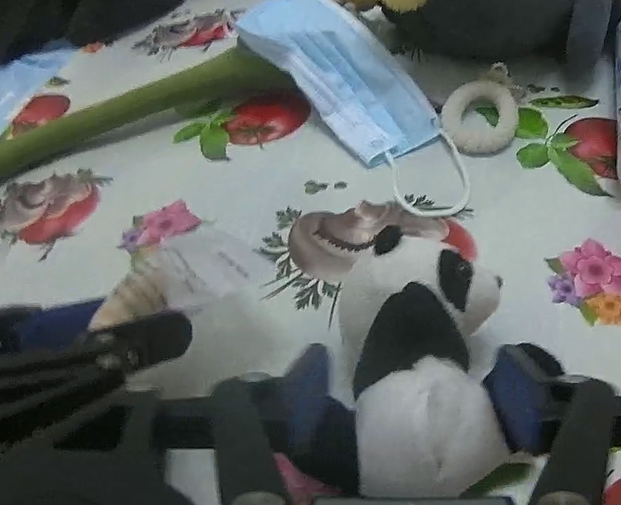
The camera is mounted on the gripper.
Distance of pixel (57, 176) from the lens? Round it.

About 38 centimetres.

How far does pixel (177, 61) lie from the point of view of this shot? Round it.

About 47 centimetres.

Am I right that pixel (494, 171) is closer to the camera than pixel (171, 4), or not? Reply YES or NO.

YES.

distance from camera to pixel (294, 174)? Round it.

About 33 centimetres.

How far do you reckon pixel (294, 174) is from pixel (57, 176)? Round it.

About 20 centimetres.

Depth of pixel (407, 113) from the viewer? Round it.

About 34 centimetres.

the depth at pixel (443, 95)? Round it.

About 36 centimetres.

